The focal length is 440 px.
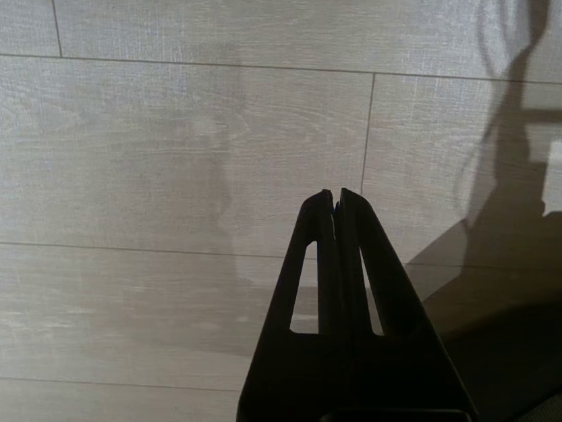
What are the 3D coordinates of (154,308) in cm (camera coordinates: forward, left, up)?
(51.4, 14.5, -11.2)

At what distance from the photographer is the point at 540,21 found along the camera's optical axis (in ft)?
1.22

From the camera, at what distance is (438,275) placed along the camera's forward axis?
47.3 centimetres

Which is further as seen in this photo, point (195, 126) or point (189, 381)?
point (189, 381)

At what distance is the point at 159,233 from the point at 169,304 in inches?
3.56

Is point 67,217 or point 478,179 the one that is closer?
point 478,179

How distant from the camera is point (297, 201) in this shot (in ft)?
1.48

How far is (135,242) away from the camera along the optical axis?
0.48 metres

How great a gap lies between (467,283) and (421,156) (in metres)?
0.16

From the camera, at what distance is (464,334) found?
0.50 meters

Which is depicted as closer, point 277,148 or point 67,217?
point 277,148

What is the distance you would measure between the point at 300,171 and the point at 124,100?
179 millimetres

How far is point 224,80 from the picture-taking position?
40.8 centimetres

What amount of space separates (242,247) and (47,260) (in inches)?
8.70

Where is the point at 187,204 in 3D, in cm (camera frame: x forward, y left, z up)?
(45.9, 9.5, 0.6)

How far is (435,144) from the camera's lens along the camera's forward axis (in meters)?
0.42

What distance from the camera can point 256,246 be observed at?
1.551 ft

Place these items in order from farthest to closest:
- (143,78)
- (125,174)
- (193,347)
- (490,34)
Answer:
(193,347) > (125,174) > (143,78) > (490,34)

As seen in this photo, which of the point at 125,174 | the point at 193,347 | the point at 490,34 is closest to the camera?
the point at 490,34

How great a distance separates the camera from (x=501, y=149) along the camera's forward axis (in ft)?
1.36

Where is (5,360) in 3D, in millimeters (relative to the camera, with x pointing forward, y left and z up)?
(562, 348, -190)

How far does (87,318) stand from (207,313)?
0.14 m

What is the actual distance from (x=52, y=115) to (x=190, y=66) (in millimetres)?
145
